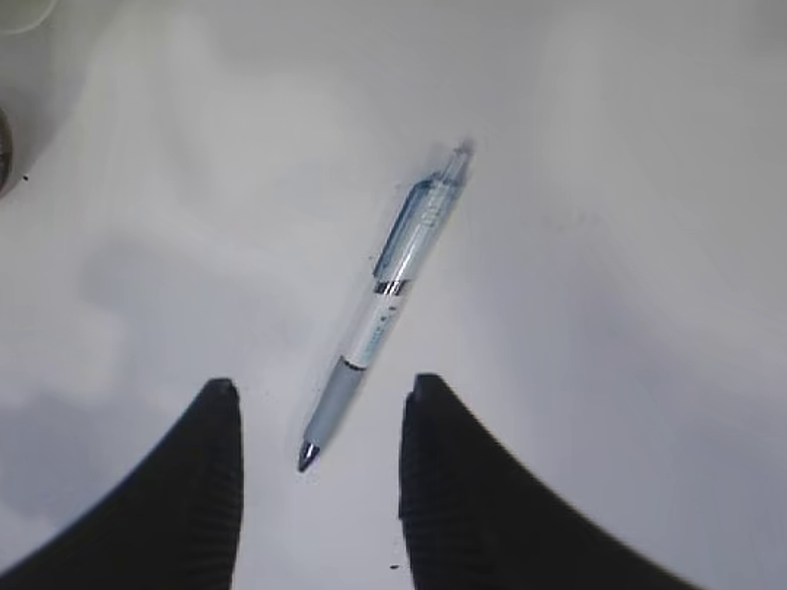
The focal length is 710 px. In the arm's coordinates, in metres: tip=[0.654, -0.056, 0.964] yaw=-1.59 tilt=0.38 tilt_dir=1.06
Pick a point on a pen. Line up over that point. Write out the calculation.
Pen: at (431, 197)
Going straight down, the gripper lands at: (448, 212)
Gap right in the picture: about -0.006 m
Gap up in the picture: about 0.006 m
Picture right, in the arm's axes = (cos(yaw), sin(yaw)) = (cos(-1.59), sin(-1.59)) = (-0.019, -1.000)
Picture up, in the arm's axes = (-sin(yaw), cos(yaw)) = (1.000, -0.019)
Move = gap right * picture right + gap up * picture up = -0.006 * (-0.019, -1.000) + 0.006 * (1.000, -0.019) = (0.006, 0.006) m
Target = tip + move = (0.654, -0.056) + (0.006, 0.006) = (0.660, -0.050) m
Length of the move = sqrt(0.006^2 + 0.006^2) = 0.008 m
Lined up to begin with (within 0.02 m)? 0.008 < 0.02, so yes
